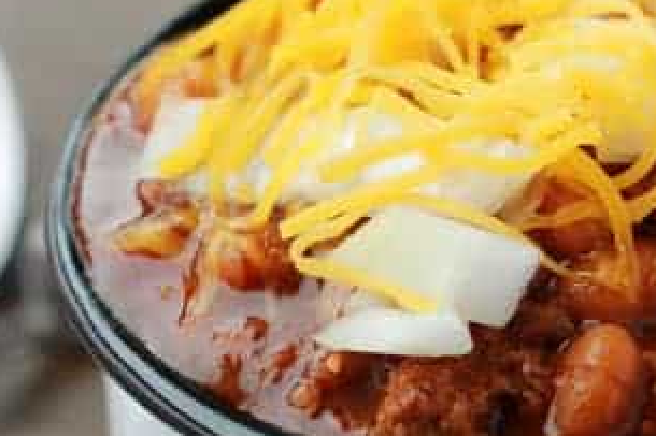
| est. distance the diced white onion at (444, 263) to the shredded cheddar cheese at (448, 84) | 0.021 metres |
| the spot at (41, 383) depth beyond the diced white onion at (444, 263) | 0.131 metres |
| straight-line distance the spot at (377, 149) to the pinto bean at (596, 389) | 0.031 metres |
